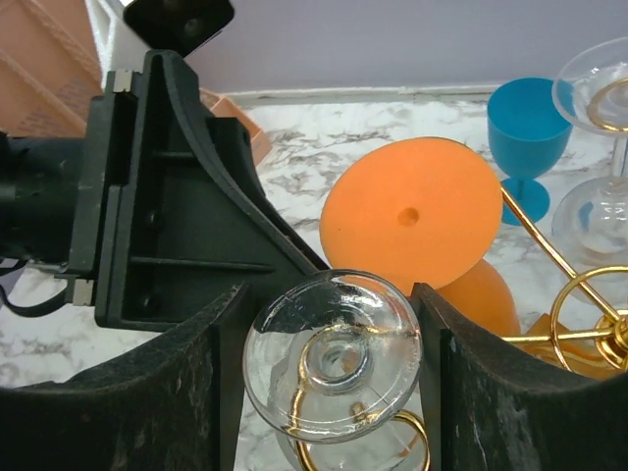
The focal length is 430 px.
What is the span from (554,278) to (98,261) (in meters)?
0.47

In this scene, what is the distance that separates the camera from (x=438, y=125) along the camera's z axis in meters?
0.63

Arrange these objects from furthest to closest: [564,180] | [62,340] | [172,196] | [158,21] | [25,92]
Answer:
[25,92] > [62,340] > [564,180] > [158,21] > [172,196]

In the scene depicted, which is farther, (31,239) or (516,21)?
(516,21)

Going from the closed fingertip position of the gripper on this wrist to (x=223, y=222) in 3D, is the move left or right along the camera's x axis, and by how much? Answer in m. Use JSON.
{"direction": "left", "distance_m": 0.042}

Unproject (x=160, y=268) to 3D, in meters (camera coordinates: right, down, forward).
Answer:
(-0.056, 0.012, 0.163)

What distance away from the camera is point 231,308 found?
11.9cm

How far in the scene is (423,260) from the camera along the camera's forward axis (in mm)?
166

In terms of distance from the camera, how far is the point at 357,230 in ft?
0.59

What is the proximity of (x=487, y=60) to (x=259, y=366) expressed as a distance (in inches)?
25.22

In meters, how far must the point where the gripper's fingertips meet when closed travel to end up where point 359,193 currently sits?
0.06

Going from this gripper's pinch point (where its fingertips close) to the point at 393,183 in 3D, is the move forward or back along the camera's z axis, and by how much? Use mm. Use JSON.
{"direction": "forward", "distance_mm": 35}

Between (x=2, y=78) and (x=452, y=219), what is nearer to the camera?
(x=452, y=219)

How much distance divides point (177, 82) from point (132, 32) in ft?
0.14

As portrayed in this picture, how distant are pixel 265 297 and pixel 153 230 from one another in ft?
0.16

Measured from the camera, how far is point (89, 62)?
29.10 inches

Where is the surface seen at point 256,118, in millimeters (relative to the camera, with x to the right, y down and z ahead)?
(-100, -208, 767)

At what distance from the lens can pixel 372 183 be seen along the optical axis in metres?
0.19

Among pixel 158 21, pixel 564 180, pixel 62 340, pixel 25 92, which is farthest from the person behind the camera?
pixel 25 92

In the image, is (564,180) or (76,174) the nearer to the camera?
(76,174)

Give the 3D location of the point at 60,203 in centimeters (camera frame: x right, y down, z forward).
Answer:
(-9.9, -1.3, 17.6)

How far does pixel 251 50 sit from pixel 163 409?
744 millimetres

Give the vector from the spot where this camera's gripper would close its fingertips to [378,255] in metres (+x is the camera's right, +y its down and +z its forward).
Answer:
(0.019, -0.012, 0.024)

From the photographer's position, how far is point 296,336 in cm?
12.8

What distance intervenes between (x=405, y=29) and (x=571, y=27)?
0.736ft

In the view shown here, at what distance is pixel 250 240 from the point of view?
0.16 m

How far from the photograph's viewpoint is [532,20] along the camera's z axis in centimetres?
54.7
